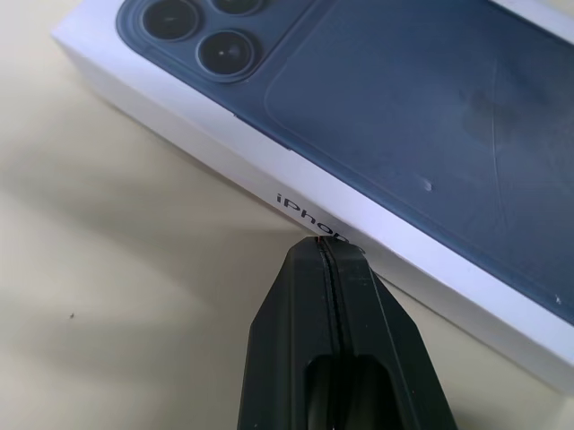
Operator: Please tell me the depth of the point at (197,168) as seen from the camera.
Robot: 10.8 cm
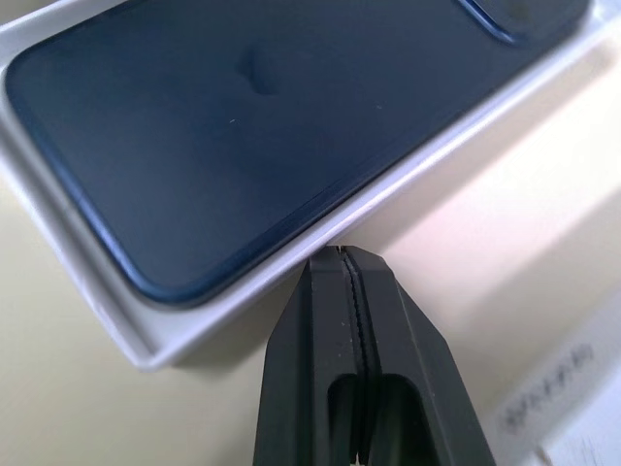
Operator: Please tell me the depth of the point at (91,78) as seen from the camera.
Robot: 9.6 cm
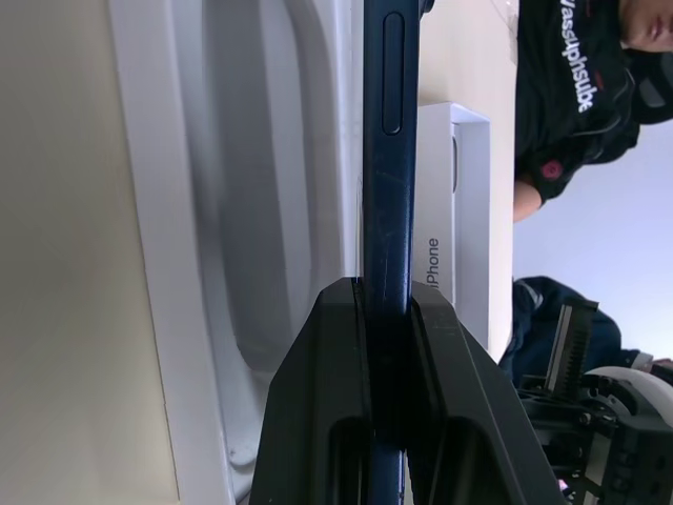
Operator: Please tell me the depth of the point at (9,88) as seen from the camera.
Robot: 7.1 cm
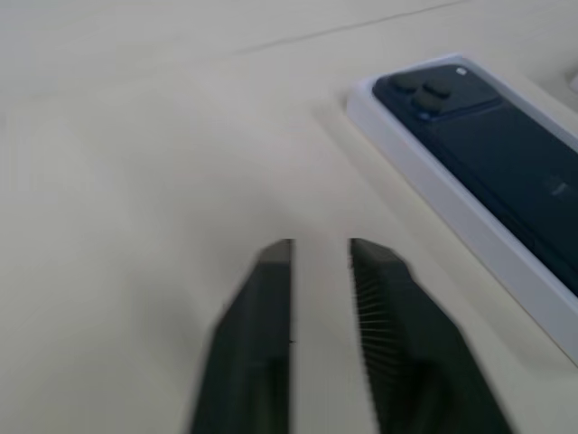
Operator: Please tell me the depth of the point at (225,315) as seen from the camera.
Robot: 6.9 cm
